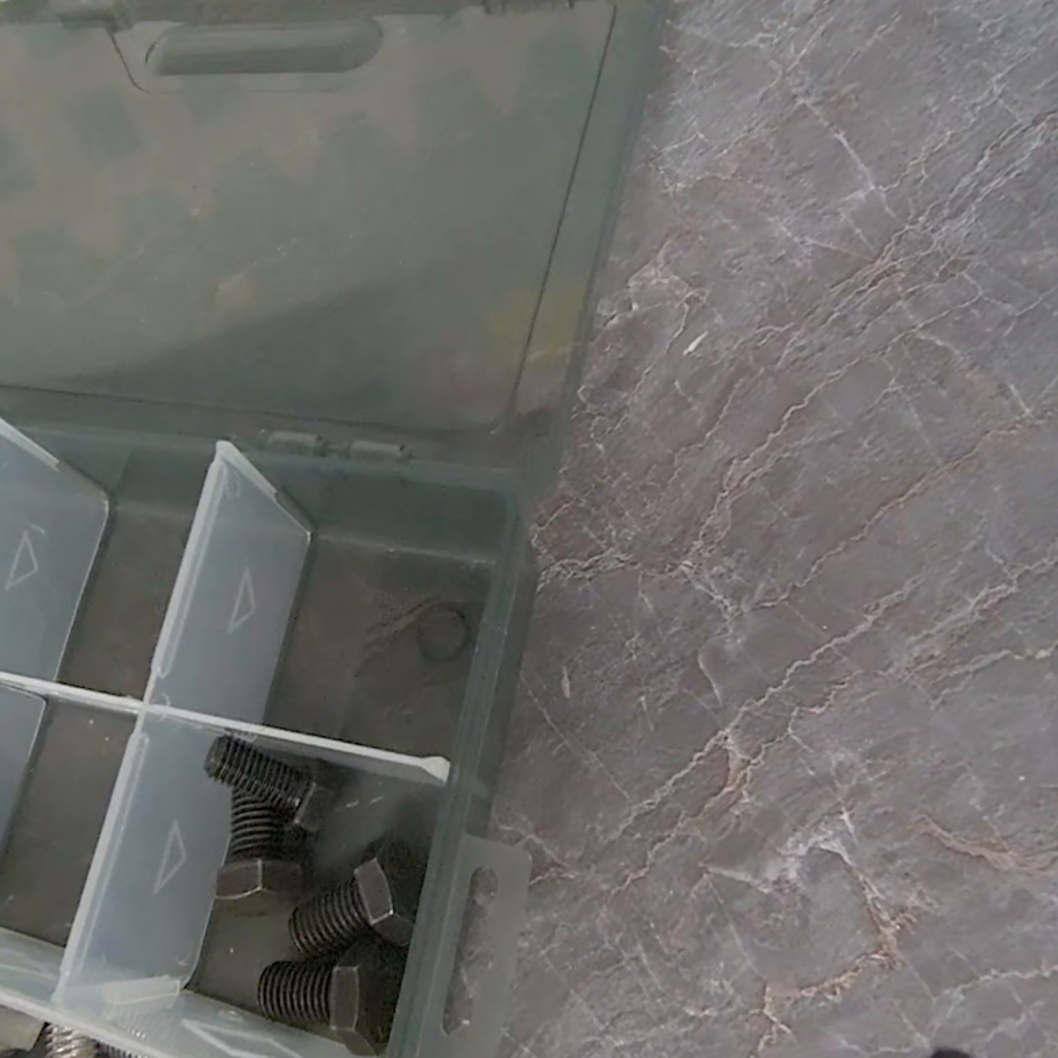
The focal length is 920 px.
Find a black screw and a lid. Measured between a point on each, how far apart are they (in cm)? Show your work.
Black screw: pixel (269, 779), depth ≈ 23.3 cm
Lid: pixel (225, 189), depth ≈ 32.5 cm
Difference in the image plane ≈ 18.3 cm
Depth difference = 32.5 - 23.3 = 9.2 cm
Distance = sqrt(difference in the image plane^2 + depth difference^2) = sqrt(18.3^2 + 9.2^2) = 20.5 cm
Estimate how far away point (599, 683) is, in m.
0.244
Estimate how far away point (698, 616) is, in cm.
24.3
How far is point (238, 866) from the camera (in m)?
0.233
